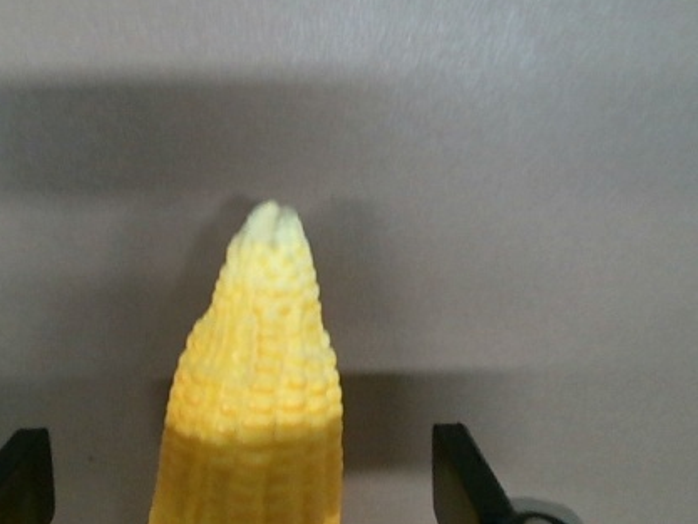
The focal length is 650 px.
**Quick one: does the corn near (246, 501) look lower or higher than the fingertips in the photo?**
lower

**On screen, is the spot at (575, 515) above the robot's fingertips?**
no

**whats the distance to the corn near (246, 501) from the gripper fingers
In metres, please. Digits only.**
0.027

